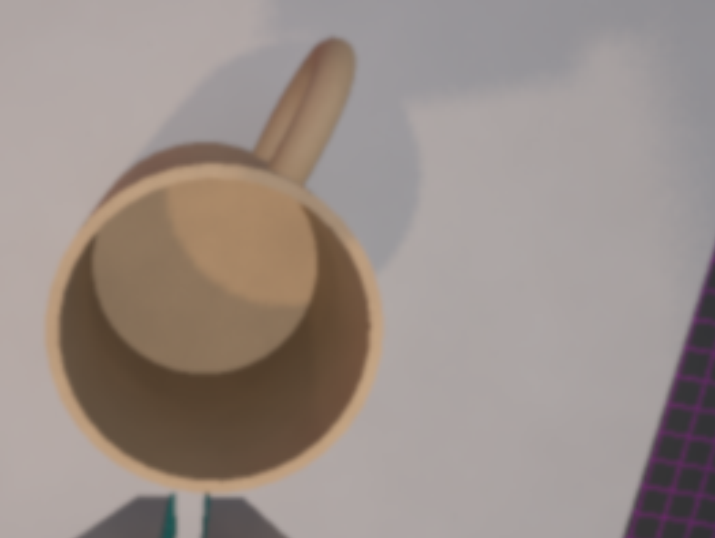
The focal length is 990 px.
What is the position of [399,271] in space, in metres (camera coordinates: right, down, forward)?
(0.013, 0.001, 0.329)

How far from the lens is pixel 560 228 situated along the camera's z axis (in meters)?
0.335

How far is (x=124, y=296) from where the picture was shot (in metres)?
0.310

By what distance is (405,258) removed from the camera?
328 millimetres

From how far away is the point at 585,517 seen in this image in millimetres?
356

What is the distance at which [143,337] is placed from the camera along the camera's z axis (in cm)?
31.3

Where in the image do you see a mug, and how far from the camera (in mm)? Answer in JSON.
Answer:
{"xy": [222, 304], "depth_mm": 316}

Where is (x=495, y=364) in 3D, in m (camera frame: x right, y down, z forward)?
(0.046, 0.032, 0.340)

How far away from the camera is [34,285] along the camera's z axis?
308mm

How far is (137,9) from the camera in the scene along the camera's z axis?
0.300 m

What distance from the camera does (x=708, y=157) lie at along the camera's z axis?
34.0 cm
